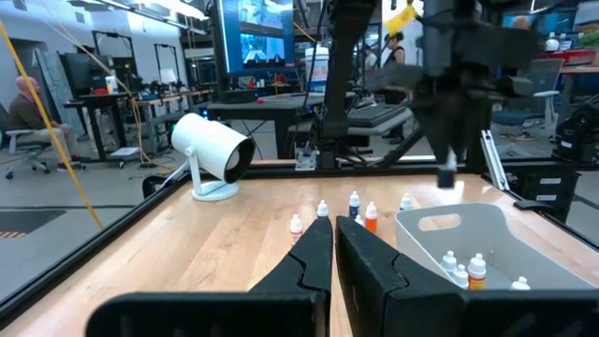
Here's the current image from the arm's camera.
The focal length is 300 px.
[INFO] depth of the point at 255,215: 0.567 meters.
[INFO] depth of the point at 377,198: 0.610 meters.
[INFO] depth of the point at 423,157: 0.773 meters.
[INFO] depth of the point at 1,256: 1.807 meters.
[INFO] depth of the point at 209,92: 4.283 meters.
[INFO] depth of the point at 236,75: 1.209 meters.
